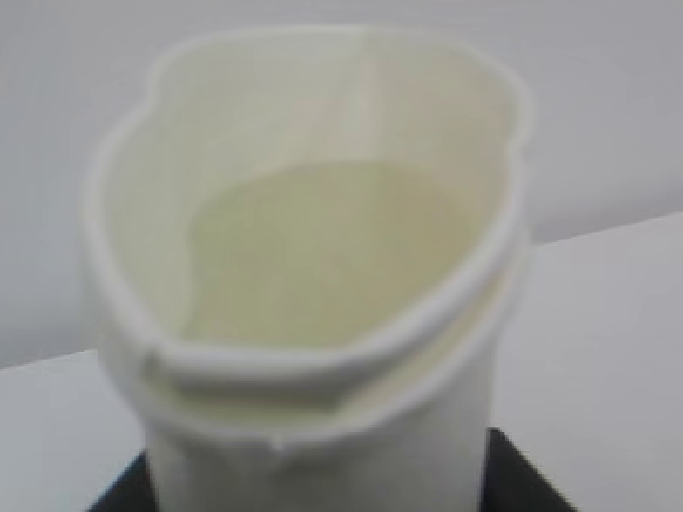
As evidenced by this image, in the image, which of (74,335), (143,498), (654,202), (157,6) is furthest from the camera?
(654,202)

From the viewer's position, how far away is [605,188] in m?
0.491

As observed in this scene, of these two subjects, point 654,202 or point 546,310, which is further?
point 654,202

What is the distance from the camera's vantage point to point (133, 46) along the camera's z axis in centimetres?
34.0

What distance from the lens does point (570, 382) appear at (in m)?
0.358

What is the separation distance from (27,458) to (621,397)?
0.763 feet

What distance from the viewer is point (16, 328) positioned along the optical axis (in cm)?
39.1

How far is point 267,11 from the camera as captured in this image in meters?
0.354

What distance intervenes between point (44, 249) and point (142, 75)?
90 millimetres

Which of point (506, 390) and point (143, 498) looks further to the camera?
point (506, 390)

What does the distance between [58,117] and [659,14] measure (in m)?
0.294

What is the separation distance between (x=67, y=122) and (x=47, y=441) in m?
0.127

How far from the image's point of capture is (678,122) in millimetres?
483

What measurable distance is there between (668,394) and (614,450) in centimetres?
4.5

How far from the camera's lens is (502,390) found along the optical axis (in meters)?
0.352

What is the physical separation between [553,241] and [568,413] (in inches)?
7.04

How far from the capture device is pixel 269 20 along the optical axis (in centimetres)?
35.7

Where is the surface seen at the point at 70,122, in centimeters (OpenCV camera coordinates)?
(-11.0, -5.4, 34.8)

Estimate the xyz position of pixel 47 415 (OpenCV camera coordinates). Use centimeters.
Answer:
(-11.8, 6.4, 34.2)

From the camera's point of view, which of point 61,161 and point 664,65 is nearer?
point 61,161

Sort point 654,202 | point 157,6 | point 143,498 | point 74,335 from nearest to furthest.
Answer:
point 143,498 < point 157,6 < point 74,335 < point 654,202

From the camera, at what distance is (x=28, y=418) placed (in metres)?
0.340

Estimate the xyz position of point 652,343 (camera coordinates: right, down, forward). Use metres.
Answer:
(0.136, 0.039, 0.381)
